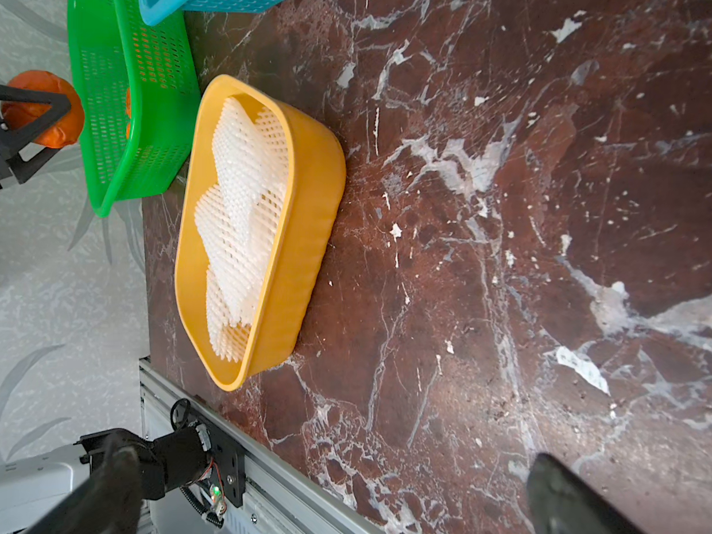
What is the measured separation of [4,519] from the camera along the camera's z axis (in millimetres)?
361

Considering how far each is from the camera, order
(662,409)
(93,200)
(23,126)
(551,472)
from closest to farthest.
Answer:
(551,472) < (662,409) < (23,126) < (93,200)

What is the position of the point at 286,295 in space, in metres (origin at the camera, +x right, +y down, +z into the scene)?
(-0.057, 0.021, 0.311)

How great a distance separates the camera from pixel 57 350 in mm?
660

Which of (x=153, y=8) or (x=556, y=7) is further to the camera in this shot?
(x=153, y=8)

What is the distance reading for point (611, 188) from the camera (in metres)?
0.190

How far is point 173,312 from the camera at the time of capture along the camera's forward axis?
23.72 inches

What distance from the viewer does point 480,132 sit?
23.1cm

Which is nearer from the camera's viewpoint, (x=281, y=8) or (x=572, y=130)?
(x=572, y=130)

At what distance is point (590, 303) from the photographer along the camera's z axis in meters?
0.201

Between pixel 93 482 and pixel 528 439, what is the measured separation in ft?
0.714

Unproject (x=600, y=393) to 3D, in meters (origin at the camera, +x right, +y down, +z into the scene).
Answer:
(0.119, 0.057, 0.202)

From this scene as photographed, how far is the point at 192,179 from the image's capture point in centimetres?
36.9

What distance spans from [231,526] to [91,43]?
72.1 centimetres

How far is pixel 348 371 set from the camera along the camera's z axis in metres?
0.328

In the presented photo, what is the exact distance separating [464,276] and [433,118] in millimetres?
97

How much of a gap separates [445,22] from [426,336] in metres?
0.189

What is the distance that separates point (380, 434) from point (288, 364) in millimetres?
121

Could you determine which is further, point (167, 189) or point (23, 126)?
point (167, 189)

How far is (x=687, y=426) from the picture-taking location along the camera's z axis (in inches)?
7.13

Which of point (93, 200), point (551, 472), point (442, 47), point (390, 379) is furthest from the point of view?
point (93, 200)

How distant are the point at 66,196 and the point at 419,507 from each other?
2.376 feet

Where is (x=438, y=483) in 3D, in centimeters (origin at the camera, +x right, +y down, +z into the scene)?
(5.5, 13.6, 27.5)
